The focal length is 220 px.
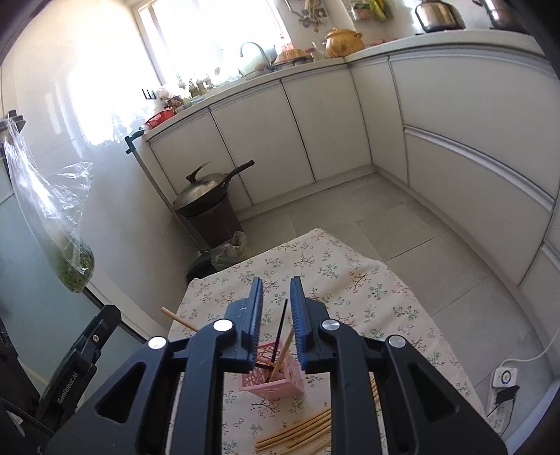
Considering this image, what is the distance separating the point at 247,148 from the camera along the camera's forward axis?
111.3 cm

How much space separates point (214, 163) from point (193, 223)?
1.175 ft

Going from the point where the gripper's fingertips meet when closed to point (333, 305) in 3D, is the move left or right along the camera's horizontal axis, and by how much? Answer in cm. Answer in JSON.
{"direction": "right", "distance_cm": 11.9}

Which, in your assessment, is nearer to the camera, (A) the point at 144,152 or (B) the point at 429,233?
(B) the point at 429,233

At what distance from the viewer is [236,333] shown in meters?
0.073

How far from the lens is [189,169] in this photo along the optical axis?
1.124m

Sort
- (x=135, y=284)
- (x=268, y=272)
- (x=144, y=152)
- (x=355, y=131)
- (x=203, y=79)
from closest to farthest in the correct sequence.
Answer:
1. (x=268, y=272)
2. (x=135, y=284)
3. (x=144, y=152)
4. (x=355, y=131)
5. (x=203, y=79)

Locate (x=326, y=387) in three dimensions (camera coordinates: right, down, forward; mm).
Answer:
(84, 265, 292)

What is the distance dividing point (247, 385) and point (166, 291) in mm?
697

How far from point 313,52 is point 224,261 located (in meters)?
1.514

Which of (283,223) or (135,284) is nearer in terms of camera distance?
(135,284)

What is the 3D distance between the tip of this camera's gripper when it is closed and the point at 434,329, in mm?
362

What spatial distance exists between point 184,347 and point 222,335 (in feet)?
0.059

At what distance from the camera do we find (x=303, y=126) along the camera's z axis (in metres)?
1.080

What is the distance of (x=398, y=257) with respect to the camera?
2.470ft

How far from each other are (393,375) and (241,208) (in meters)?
1.311

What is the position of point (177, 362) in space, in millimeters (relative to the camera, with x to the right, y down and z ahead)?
(-34, 45, 59)

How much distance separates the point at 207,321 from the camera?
49.5cm

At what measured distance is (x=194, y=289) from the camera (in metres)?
0.615

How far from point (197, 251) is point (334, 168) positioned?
96.6 cm

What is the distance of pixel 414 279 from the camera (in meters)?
0.647

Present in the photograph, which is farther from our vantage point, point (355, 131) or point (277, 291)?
point (355, 131)

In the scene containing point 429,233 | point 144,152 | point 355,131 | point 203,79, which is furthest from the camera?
point 203,79

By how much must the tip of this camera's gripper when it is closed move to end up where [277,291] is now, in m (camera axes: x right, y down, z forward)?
(0.001, 0.105, 0.370)

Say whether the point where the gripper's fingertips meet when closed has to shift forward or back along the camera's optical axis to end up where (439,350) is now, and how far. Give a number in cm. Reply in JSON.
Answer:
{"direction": "forward", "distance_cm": 12.3}

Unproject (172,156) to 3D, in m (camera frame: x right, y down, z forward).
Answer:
(-0.588, -0.424, 1.065)

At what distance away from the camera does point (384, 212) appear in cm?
98.6
